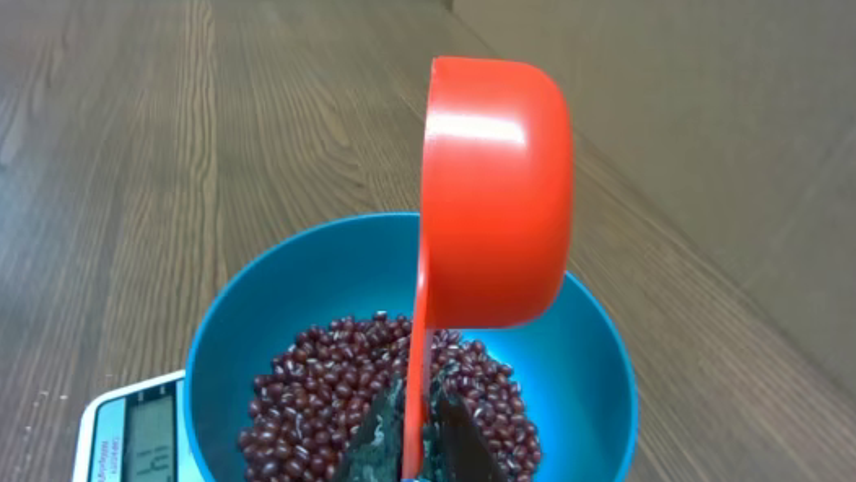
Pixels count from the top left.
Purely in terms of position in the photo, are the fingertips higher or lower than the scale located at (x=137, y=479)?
Higher.
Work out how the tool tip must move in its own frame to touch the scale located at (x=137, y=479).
0.132 meters left, then 0.131 meters down, then 0.093 meters forward.
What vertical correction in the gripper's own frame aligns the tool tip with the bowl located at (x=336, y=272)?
0.061 meters down.
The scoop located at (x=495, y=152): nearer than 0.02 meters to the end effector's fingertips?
No.
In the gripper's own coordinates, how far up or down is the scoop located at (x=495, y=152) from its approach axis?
0.044 meters up.
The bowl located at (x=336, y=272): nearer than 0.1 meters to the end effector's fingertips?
No.
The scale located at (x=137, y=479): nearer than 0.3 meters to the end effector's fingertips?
Yes.
